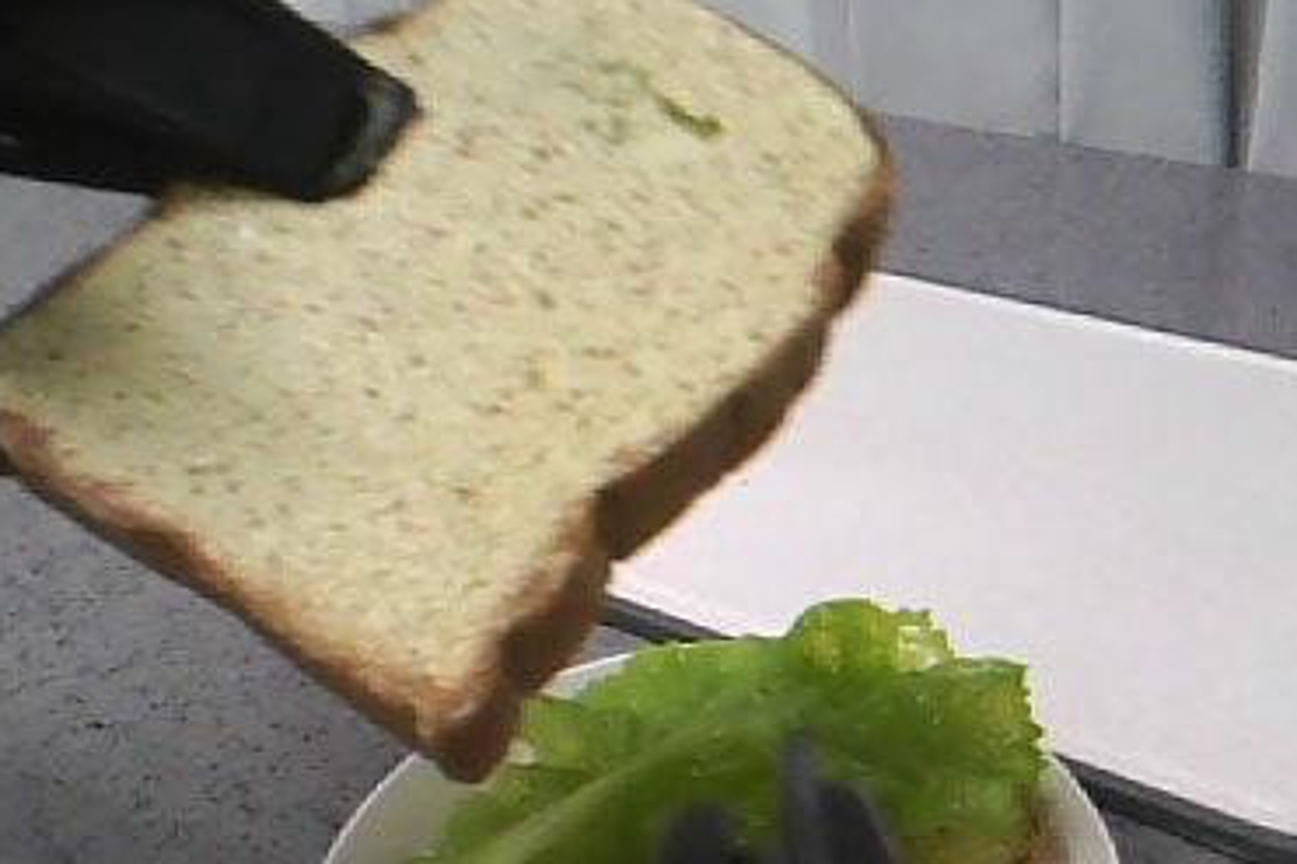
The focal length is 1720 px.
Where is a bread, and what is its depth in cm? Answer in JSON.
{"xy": [386, 414], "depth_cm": 26.6}
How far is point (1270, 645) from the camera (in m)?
0.478
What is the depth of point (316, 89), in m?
0.290
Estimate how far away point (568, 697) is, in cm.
45.6
